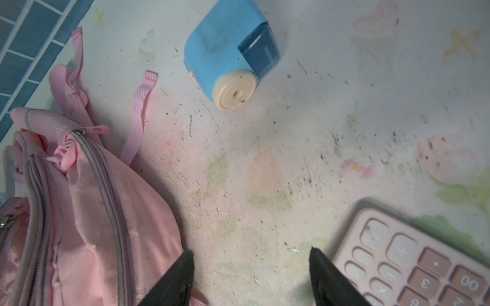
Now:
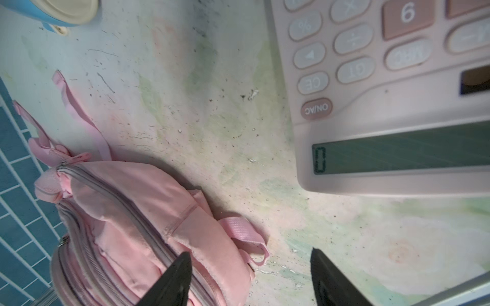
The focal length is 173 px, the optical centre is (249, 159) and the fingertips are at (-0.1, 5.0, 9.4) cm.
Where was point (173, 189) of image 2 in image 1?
[175, 247]
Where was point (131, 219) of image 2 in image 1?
[117, 261]
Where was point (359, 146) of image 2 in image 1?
out of view
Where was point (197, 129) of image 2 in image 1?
[233, 223]
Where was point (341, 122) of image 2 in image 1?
out of view
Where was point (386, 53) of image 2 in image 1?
out of view
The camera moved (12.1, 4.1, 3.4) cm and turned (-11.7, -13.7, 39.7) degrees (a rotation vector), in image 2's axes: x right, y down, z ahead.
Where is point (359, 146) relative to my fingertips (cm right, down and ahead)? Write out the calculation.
In image 1: out of view, so can't triangulate
Depth by eye ≈ 9.8 cm
Right of the camera = (x - centre x) × depth / focal length = (359 - 249) × 9.8 / 173 = 6.2 cm
Down from the camera = (y - centre y) × depth / focal length = (146 - 159) × 9.8 / 173 = -0.7 cm
From the fingertips = (right, down, depth) - fingertips = (6.2, -0.7, 9.8) - (-0.1, 5.0, 9.4) = (6.3, -5.7, 0.4) cm
Is that point where the fingertips would close? no
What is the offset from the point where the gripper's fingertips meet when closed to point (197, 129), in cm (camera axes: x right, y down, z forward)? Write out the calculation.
In image 1: (233, 223)
Lens distortion: small
Corrected for the turn = (233, 223) rotated by (11.7, 13.7, -39.7) degrees = (304, 171)
Disparity in x = 304 - 197 = 107 px
Pixels from centre = 304 - 249 = 55 px
Depth = (focal length × move right - pixels from centre × move ahead) / disparity = (173 × 12.1 - 55 × 3.4) / 107 = (2093.3 - 187) / 107 = 1906.3 / 107 = 17.8 cm
Right of the camera ≈ -5.3 cm
Down from the camera ≈ -2.9 cm
From the fingertips = (right, down, depth) - fingertips = (-5.3, -2.9, 17.8) - (-0.1, 5.0, 9.4) = (-5.2, -7.9, 8.4) cm
Is that point where the fingertips would close? no
